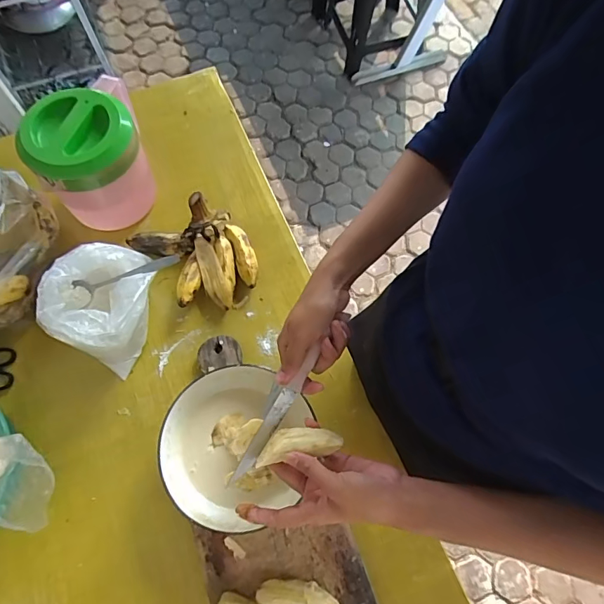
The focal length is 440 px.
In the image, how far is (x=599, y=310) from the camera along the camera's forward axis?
269 millimetres

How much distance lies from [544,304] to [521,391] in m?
0.06

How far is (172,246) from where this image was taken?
62.0 cm

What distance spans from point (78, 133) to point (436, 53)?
173.3cm

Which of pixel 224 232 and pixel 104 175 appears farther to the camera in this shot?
pixel 224 232

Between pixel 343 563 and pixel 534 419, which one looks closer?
pixel 534 419

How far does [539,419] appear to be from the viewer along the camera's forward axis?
278 mm

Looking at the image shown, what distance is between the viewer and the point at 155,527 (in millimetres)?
519

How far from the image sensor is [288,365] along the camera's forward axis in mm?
425

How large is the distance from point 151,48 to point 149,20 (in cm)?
17.5

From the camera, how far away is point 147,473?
538mm

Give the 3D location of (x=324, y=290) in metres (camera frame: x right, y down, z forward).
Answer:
(0.022, -0.011, 0.415)

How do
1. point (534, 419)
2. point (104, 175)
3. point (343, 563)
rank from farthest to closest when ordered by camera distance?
point (104, 175)
point (343, 563)
point (534, 419)

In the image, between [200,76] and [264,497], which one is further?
[200,76]

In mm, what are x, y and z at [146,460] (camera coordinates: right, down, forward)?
(-193, 196, 542)

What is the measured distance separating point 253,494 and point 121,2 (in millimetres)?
2174

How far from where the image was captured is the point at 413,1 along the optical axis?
1944 millimetres

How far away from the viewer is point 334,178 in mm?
1605

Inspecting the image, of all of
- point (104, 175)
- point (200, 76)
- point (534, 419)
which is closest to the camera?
point (534, 419)

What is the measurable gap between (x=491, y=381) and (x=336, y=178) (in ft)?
4.58

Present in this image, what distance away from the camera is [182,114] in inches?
28.67

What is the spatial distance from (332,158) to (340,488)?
1.44 meters

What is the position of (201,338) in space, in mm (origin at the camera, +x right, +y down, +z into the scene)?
(-135, 50, 587)
